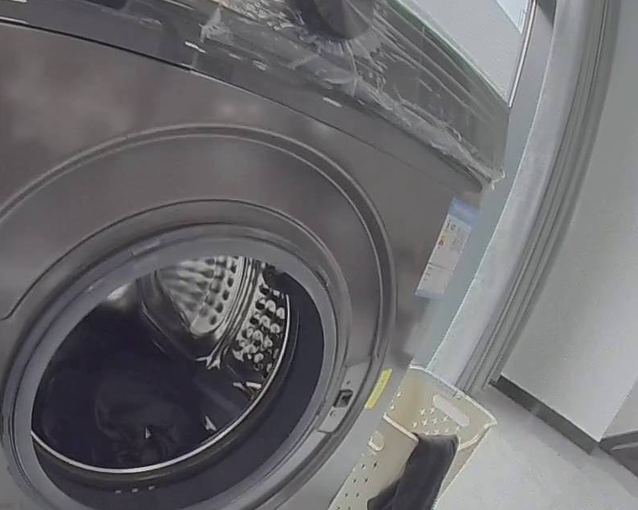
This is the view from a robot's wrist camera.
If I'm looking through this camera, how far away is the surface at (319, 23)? The depth is 27.0 centimeters.
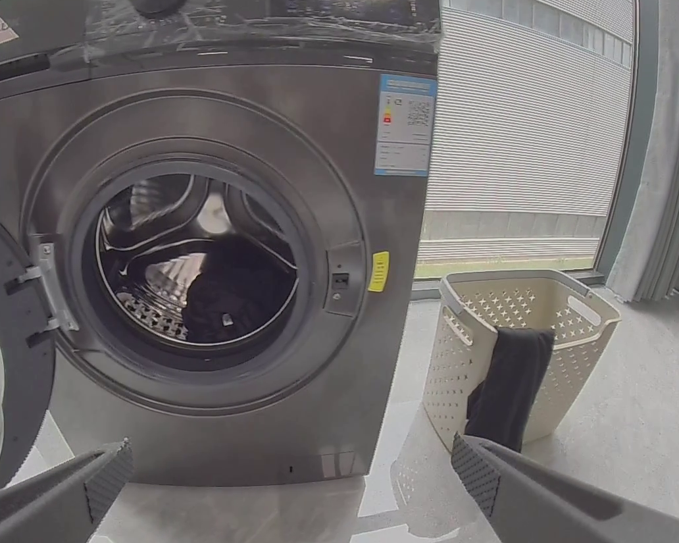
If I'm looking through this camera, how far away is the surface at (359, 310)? The depth is 45.2 centimeters.
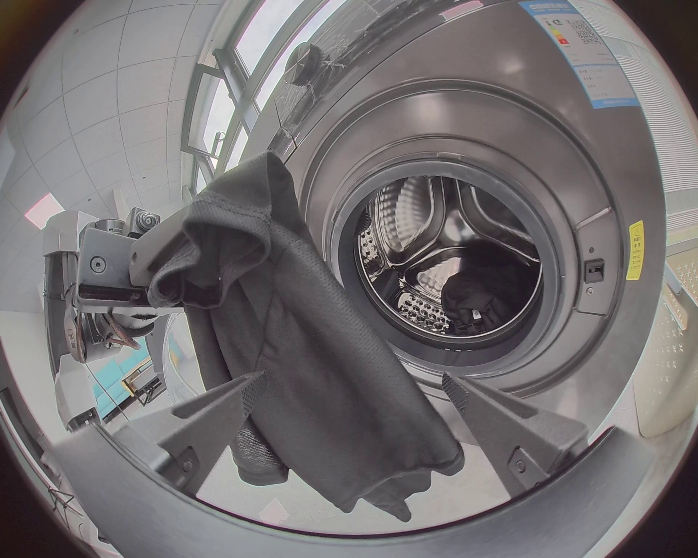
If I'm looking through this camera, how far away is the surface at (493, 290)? The depth is 29.1 centimeters.
